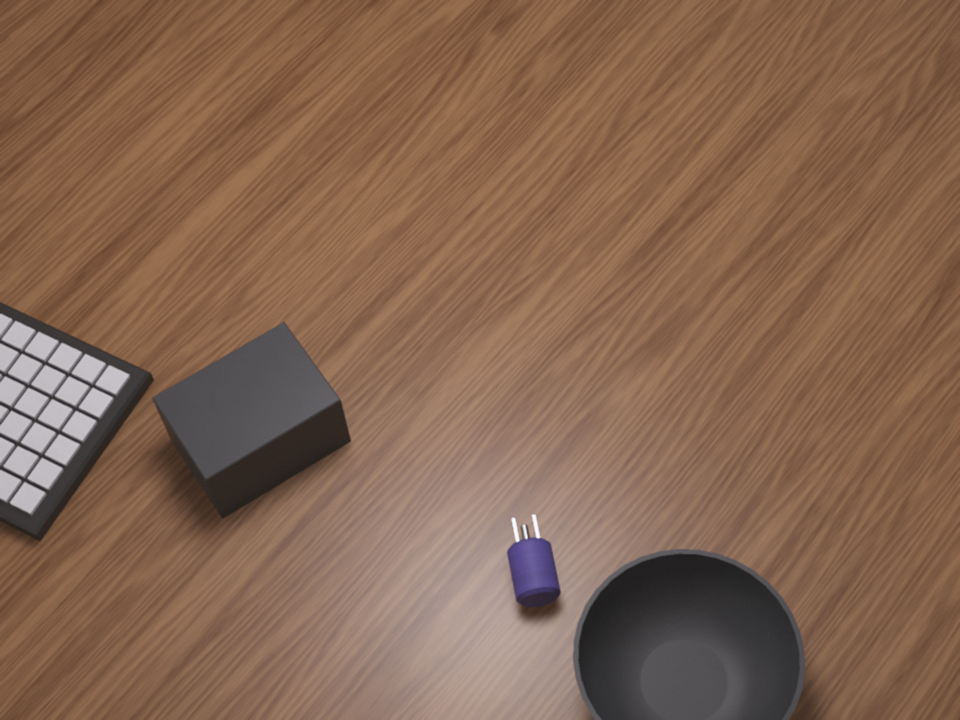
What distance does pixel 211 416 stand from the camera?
1035 mm

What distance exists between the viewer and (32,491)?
1.061m

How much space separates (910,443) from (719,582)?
0.553ft

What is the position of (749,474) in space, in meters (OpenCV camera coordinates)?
(0.170, 0.072, 1.062)

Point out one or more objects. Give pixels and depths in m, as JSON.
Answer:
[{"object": "bowl", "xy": [688, 642], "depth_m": 1.005}, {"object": "box", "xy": [253, 419], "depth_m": 1.033}]

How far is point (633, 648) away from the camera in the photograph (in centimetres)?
100.3

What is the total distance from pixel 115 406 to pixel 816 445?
451 millimetres

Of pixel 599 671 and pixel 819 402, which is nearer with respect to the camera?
pixel 599 671

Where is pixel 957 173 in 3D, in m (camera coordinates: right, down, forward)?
(0.331, -0.129, 1.169)

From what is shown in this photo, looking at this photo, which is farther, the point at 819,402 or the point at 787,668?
the point at 819,402

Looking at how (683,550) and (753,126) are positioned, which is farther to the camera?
(753,126)

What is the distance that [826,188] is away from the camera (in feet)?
3.831

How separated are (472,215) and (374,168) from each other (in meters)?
0.082

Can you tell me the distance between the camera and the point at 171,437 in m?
1.077

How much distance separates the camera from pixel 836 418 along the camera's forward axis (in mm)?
1079

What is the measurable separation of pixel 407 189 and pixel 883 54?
0.361 meters

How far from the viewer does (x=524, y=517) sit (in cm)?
105.5

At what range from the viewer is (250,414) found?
1035 mm
